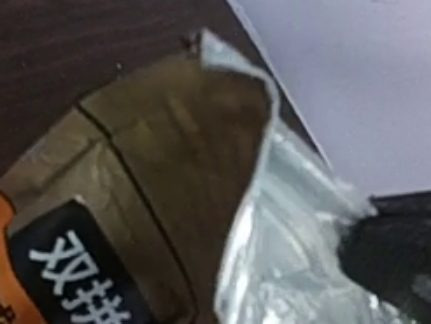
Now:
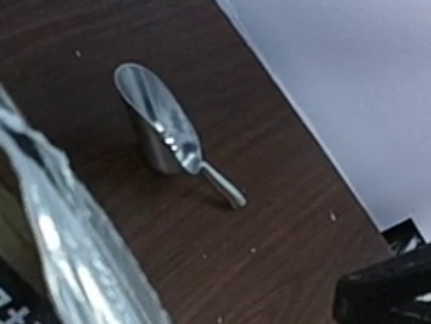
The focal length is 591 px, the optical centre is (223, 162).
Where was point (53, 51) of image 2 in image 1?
[95, 61]
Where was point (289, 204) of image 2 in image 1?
hidden
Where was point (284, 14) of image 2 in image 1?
[310, 52]
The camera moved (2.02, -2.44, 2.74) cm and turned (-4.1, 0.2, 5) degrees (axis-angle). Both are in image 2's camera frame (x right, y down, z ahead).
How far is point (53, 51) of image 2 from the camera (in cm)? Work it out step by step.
Same point in image 1: (95, 61)
Lens distortion: too large to triangulate
Estimated depth: about 50.6 cm
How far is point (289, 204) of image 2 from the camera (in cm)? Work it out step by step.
Same point in image 1: hidden, so can't triangulate
Estimated depth: about 62.4 cm
